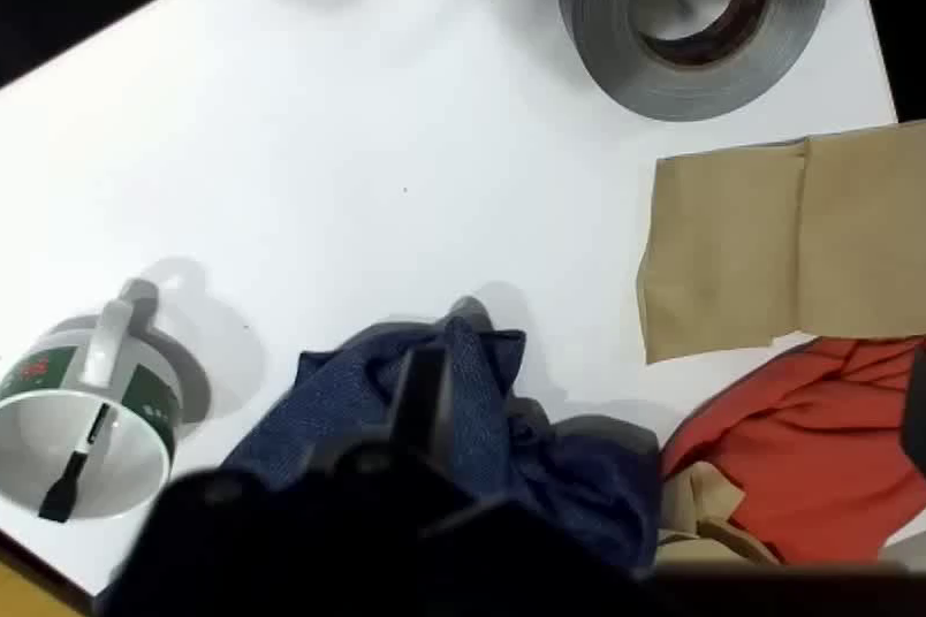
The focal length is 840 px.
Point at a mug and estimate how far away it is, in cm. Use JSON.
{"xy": [91, 370], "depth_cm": 52.5}
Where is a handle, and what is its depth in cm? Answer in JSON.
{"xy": [118, 312], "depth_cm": 55.4}
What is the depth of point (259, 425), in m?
0.663
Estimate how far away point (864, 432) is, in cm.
69.7
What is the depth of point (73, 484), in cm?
58.6
